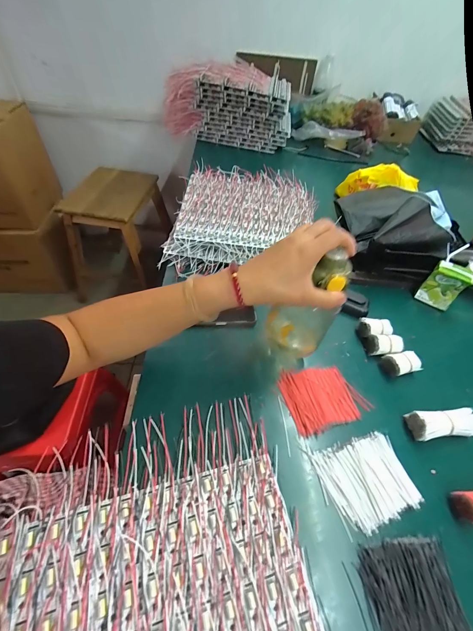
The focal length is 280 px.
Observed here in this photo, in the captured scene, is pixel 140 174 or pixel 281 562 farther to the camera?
pixel 140 174

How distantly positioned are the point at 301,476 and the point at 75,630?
0.258m

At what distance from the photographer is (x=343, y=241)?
309 millimetres

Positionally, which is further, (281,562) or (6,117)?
(6,117)

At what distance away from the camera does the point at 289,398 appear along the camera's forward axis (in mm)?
414

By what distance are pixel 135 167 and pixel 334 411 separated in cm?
137.0

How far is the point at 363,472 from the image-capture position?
359mm

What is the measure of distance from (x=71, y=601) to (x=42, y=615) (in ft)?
0.078

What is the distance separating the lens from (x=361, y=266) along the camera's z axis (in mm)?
601

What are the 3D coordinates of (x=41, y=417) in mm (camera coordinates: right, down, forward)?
(-445, 232, 655)

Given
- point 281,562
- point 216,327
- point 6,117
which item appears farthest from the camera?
point 6,117

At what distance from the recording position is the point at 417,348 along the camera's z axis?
50.9 cm

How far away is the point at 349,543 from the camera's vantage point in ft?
1.049

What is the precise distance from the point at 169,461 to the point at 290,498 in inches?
6.06

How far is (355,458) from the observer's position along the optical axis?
1.204ft

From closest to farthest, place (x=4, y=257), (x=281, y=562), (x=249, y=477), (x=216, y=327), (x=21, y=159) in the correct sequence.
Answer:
1. (x=281, y=562)
2. (x=249, y=477)
3. (x=216, y=327)
4. (x=21, y=159)
5. (x=4, y=257)

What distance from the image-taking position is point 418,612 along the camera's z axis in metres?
0.283

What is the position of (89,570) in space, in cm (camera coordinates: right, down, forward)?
(-14.2, 24.8, 28.1)

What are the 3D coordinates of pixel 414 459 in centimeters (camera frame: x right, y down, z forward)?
(24.5, 19.7, 38.8)

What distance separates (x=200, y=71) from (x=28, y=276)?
106.3 cm

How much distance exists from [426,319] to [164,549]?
57.3 centimetres

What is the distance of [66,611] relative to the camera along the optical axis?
0.861 ft

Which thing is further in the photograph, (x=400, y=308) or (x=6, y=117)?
(x=6, y=117)
